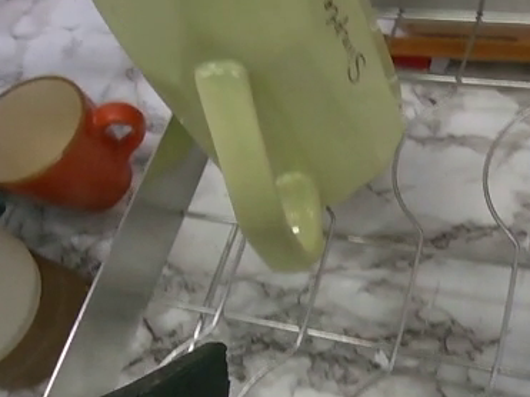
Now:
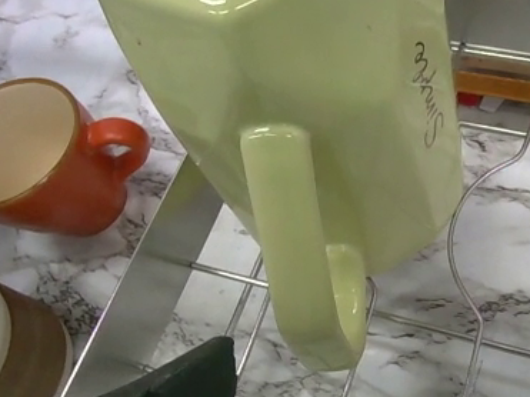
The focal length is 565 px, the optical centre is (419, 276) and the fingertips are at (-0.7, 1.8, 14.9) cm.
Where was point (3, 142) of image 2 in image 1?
[24, 130]
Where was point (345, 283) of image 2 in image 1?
[301, 206]
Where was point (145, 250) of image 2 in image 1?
[137, 203]
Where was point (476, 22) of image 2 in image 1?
out of view
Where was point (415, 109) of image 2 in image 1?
[332, 47]
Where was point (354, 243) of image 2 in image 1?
[306, 172]
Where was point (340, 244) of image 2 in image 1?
[294, 173]
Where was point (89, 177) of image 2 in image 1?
[97, 155]
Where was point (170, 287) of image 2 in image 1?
[161, 233]
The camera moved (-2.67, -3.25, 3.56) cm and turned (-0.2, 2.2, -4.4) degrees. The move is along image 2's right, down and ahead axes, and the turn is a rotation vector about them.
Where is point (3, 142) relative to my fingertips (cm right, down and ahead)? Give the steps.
In image 1: (24, 130)
Lens distortion: small
With the camera's turn undone = (24, 130) rotated by (0.2, -2.2, 4.4) degrees = (3, 92)
Disparity in y = 92 - 142 = -50 px
Pixels from centre = 92 - 276 = -184 px
Depth = (focal length * move down - pixels from centre * move ahead) / disparity = (565 * (-3.25) - (-184) * 3.56) / (-50) = (-1836.25 - (-655.04)) / (-50) = -1181.21 / (-50) = 23.6 cm
Right of the camera: about -17.7 cm
Down from the camera: about -5.7 cm
From the fingertips = (right, down, depth) - fingertips = (-17.7, -5.7, 23.6) - (-0.7, 1.8, 14.9) = (-17.0, -7.5, 8.7) cm
Between the fingers? no
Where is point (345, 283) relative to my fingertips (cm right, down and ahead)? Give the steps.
In image 1: (301, 206)
Lens distortion: small
With the camera's turn undone = (301, 206) rotated by (0.2, -2.2, 4.4) degrees = (284, 194)
Disparity in y = 194 - 283 = -89 px
Pixels from centre = 194 - 276 = -82 px
Depth = (focal length * move down - pixels from centre * move ahead) / disparity = (565 * (-3.25) - (-82) * 3.56) / (-89) = (-1836.25 - (-291.92)) / (-89) = -1544.33 / (-89) = 17.4 cm
Right of the camera = (x - centre x) * depth / focal length = (345 - 419) * 17.4 / 565 = -2.3 cm
Down from the camera = (y - centre y) * depth / focal length = (283 - 276) * 17.4 / 565 = 0.2 cm
From the fingertips = (right, down, depth) - fingertips = (-2.3, 0.2, 17.4) - (-0.7, 1.8, 14.9) = (-1.6, -1.6, 2.5) cm
Between the fingers? no
